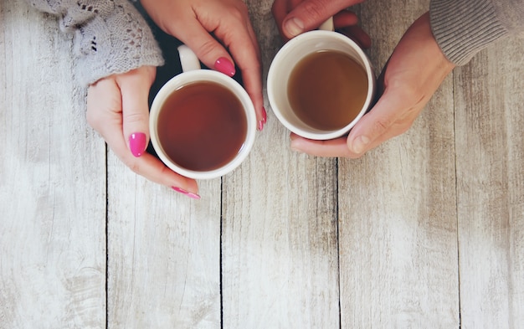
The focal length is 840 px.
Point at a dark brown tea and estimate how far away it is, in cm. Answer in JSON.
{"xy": [202, 125], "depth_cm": 68.9}
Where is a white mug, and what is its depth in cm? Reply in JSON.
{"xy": [191, 79], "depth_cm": 67.4}
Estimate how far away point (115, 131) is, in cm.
67.3
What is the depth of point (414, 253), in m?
0.747
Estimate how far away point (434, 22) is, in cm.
66.9
